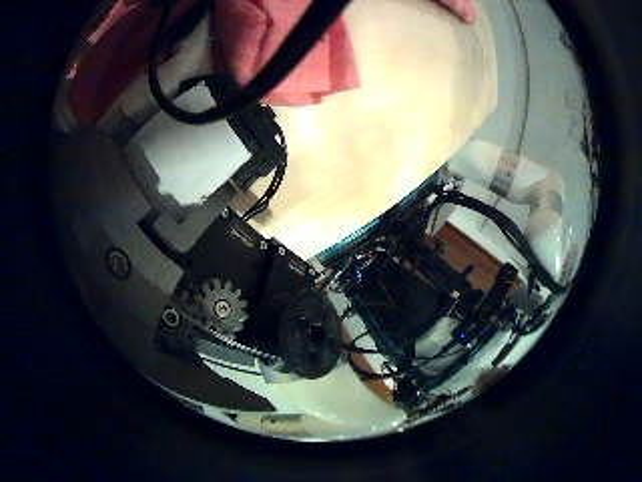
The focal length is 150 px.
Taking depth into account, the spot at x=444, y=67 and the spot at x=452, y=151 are 14.4 centimeters apart.
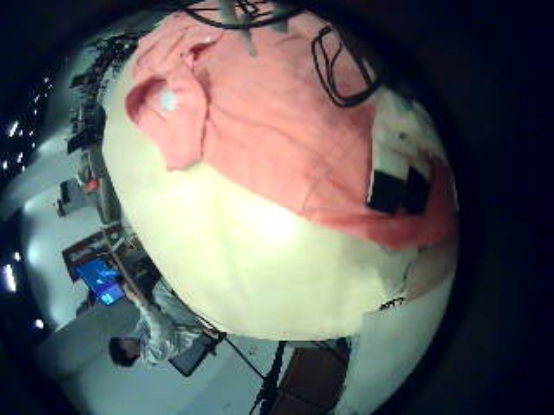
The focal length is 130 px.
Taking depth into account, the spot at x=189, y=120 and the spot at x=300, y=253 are 16.8 centimeters apart.
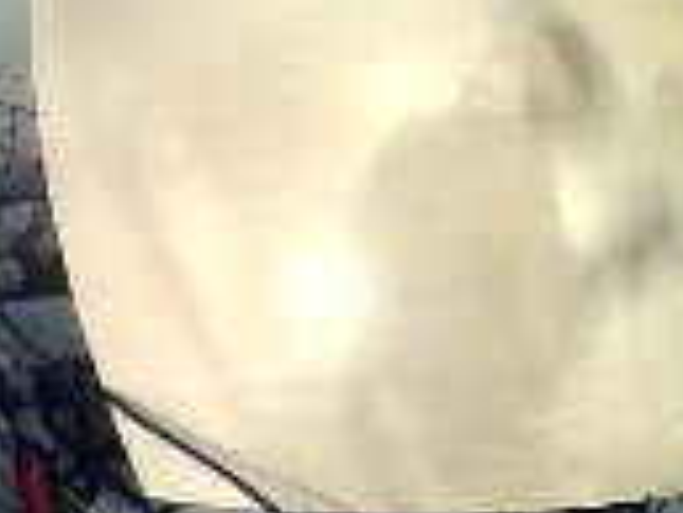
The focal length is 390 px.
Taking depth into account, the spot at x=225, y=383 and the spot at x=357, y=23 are 19.5 centimeters apart.
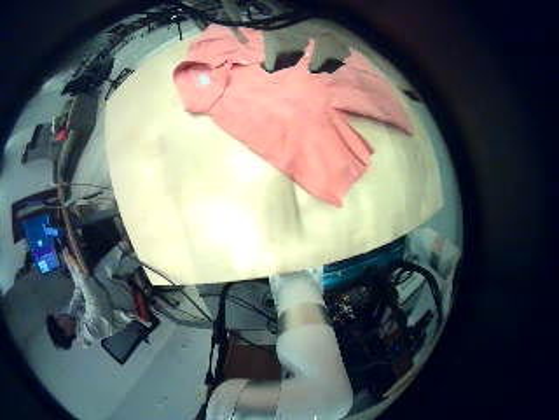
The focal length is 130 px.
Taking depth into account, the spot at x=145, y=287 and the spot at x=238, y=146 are 178.2 centimeters apart.
